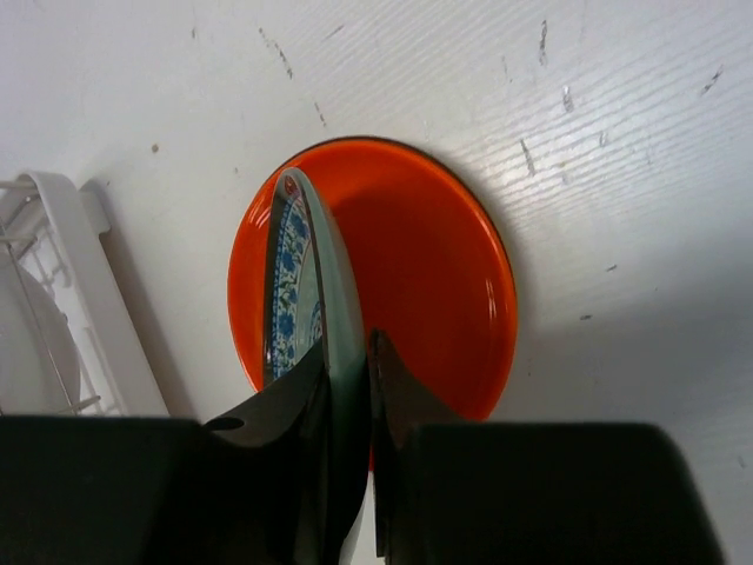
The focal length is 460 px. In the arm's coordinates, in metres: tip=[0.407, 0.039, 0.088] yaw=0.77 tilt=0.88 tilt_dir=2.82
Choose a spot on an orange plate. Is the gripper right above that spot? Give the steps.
Orange plate: at (435, 294)
Spot straight below the gripper: (430, 311)
Gap right in the picture: about 0.002 m
Gap up in the picture: about 0.008 m
Picture right, in the arm's axes = (cos(yaw), sin(yaw)) = (cos(0.77), sin(0.77)) = (0.718, 0.696)
Picture up, in the arm's axes = (-sin(yaw), cos(yaw)) = (-0.696, 0.718)
Move = gap right * picture right + gap up * picture up = 0.002 * (0.718, 0.696) + 0.008 * (-0.696, 0.718) = (-0.004, 0.007) m
Goal = tip + move = (0.407, 0.039) + (-0.004, 0.007) = (0.403, 0.046) m
Length of the move = sqrt((-0.004)^2 + 0.007^2) = 0.008 m
Lined up (within 0.02 m)? 0.008 < 0.02, so yes
